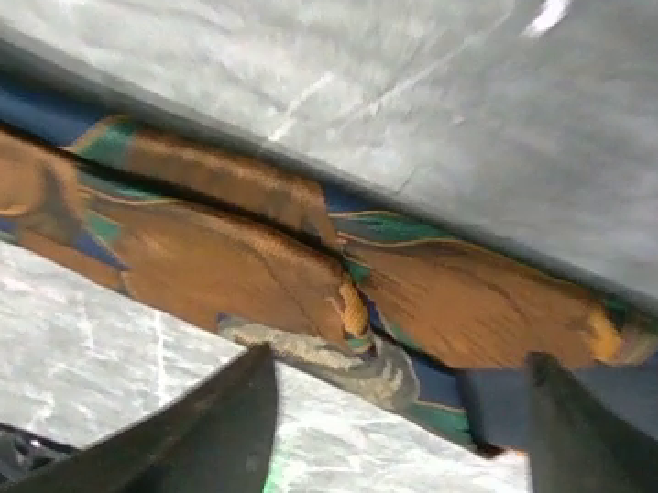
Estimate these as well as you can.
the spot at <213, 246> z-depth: 17.7 centimetres
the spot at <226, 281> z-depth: 18.5 centimetres
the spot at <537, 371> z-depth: 12.5 centimetres
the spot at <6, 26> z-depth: 15.4 centimetres
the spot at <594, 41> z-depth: 11.5 centimetres
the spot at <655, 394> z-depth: 17.1 centimetres
